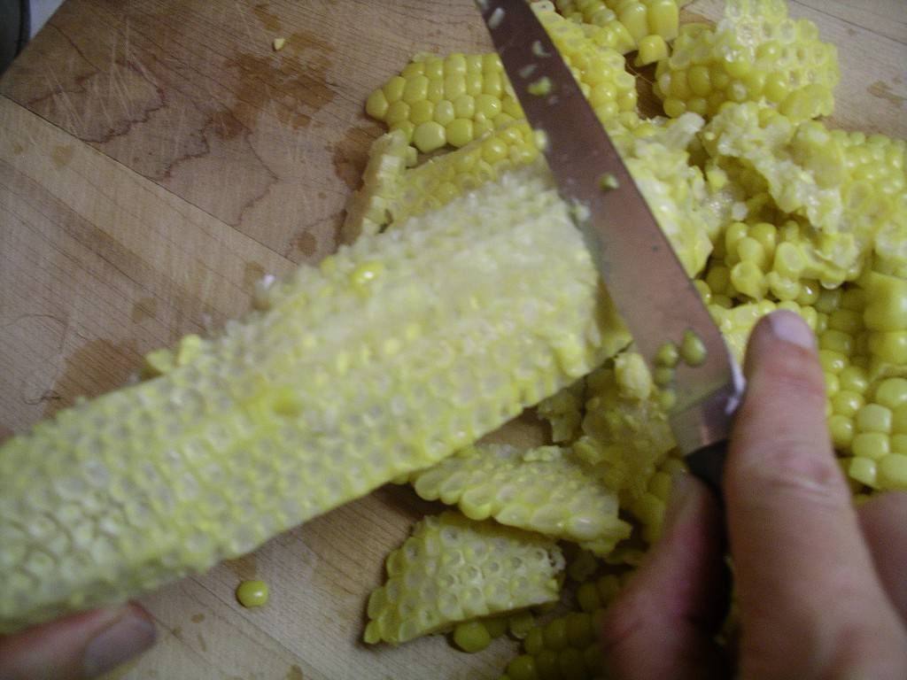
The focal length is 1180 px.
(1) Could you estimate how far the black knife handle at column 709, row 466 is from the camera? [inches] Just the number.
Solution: 10.5
